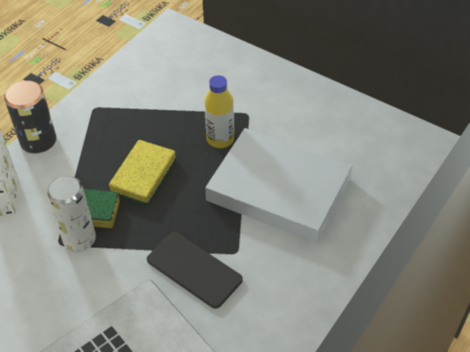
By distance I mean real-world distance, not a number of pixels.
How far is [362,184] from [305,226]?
0.158 meters

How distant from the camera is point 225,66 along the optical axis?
4.911 ft

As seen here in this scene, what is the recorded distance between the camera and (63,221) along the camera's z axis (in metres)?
1.157

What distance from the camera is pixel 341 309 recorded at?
1.151 m

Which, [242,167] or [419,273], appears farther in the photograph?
[242,167]

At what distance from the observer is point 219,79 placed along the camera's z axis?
1271 mm

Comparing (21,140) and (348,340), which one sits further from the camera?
(21,140)

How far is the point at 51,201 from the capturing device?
3.693 feet

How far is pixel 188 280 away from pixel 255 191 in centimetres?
18.7

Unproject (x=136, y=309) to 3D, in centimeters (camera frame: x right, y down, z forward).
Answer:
(-14.8, 19.9, 114.2)

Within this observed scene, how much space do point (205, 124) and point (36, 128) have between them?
0.291 meters

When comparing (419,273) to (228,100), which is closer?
(419,273)

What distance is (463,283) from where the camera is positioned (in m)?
1.240

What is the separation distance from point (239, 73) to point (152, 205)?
0.353 metres

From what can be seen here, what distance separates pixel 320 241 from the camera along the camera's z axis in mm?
1229

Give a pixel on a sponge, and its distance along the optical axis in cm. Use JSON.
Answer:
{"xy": [142, 171], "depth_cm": 129.5}

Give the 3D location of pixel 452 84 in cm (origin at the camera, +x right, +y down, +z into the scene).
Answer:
(42.0, -17.7, 147.9)

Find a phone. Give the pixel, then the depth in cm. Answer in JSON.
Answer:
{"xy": [194, 270], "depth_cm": 118.8}

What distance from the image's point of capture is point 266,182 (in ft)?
4.143
